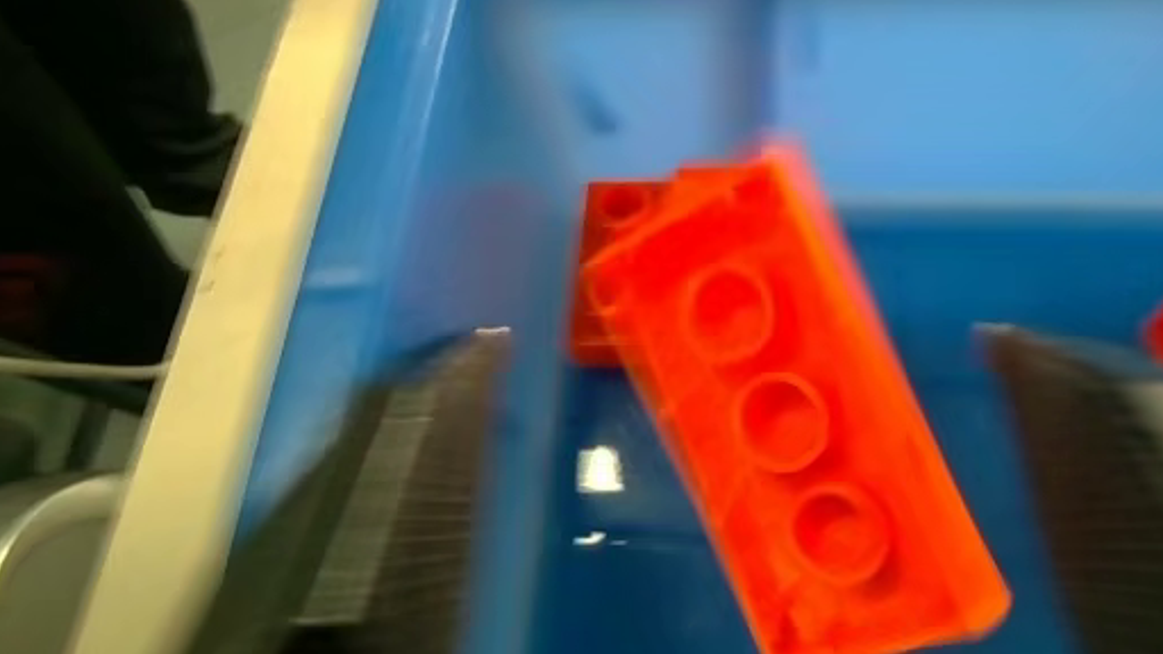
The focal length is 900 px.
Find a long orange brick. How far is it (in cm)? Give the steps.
Pixel: (798, 437)
Edges: (672, 180), (900, 652)
Size in pixels = √((900 - 672)² + (652 - 180)²) = 524 px
Physical size ≈ 6.9 cm
Distance from the camera = focal length × physical size / size in pixels = 900 × 6.9 / 524 = 11.9 cm
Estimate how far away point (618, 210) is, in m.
0.148
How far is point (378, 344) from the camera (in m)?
0.096
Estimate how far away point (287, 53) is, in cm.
19.6
